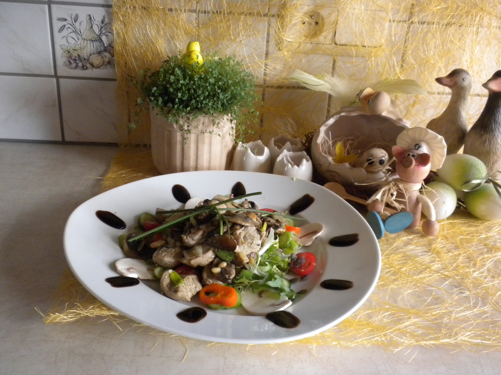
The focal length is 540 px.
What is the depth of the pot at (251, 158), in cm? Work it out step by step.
Opposite edges: (233, 156), (270, 156)
Actual size ~ 5.1 cm
Size in the image = 270 - 233 = 37 px
Depth = focal length * actual size / size in the image = 540 * 5.1 / 37 = 74.4 cm
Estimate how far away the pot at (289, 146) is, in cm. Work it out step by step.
Opposite edges: (270, 163), (301, 143)
Actual size ~ 5.3 cm
Size in the image = sqrt((301 - 270)**2 + (163 - 143)**2) = 37 px
Depth = focal length * actual size / size in the image = 540 * 5.3 / 37 = 77.4 cm
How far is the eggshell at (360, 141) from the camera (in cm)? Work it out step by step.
Opposite edges: (311, 144), (395, 144)
Actual size ~ 11.6 cm
Size in the image = 395 - 311 = 84 px
Depth = focal length * actual size / size in the image = 540 * 11.6 / 84 = 74.6 cm
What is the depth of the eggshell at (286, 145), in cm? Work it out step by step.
Opposite edges: (270, 163), (301, 144)
Actual size ~ 5.2 cm
Size in the image = sqrt((301 - 270)**2 + (163 - 144)**2) = 36 px
Depth = focal length * actual size / size in the image = 540 * 5.2 / 36 = 78.0 cm
